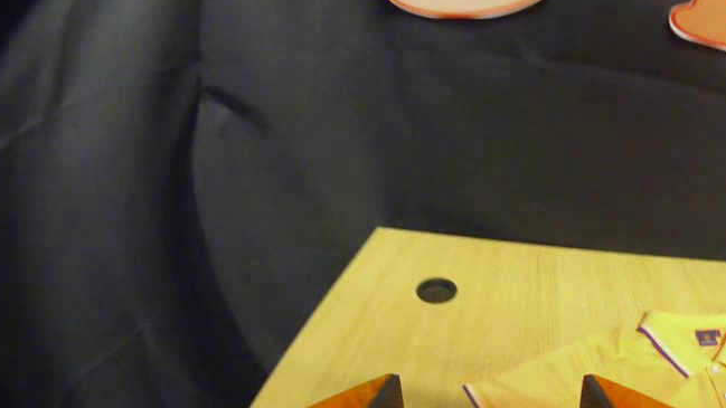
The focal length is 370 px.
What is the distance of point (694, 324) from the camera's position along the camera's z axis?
0.943 feet

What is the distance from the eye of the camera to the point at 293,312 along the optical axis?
677mm

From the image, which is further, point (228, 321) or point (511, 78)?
point (228, 321)

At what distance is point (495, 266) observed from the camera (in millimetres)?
511

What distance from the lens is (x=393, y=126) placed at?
20.92 inches

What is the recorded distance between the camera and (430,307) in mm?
449

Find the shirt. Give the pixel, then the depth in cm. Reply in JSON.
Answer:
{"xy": [716, 366], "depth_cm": 21.5}

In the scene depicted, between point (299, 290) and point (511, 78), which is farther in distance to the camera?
point (299, 290)

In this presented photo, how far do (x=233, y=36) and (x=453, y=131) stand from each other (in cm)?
41.7

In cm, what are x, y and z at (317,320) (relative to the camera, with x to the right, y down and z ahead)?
(-6.9, 16.9, 45.3)

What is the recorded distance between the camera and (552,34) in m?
0.364

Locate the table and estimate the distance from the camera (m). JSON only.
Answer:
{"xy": [492, 288], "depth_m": 0.464}

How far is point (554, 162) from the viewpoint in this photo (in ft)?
1.483

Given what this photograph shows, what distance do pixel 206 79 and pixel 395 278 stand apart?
49.1 cm

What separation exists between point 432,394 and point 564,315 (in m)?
0.211

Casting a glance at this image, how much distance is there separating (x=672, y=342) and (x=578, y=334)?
5.01 inches

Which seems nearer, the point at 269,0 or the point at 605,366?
the point at 605,366

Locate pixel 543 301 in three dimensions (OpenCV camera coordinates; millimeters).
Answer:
(236, 151, 419)

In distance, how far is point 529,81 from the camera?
41.1 cm
